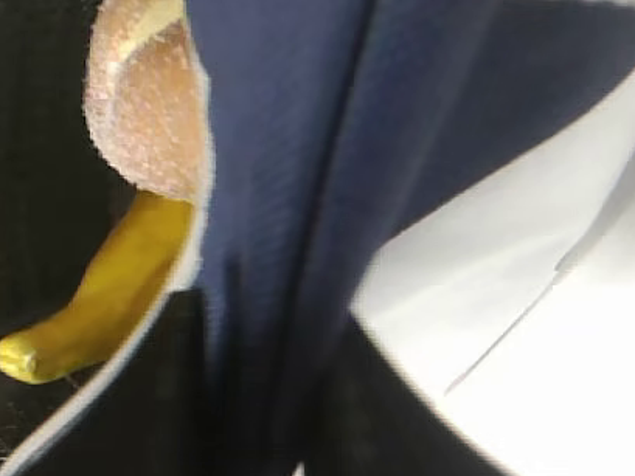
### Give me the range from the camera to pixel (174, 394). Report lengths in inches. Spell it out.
three inches

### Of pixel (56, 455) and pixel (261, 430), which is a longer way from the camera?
pixel (261, 430)

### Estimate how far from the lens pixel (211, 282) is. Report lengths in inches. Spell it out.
four inches

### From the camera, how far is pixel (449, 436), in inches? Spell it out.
three inches

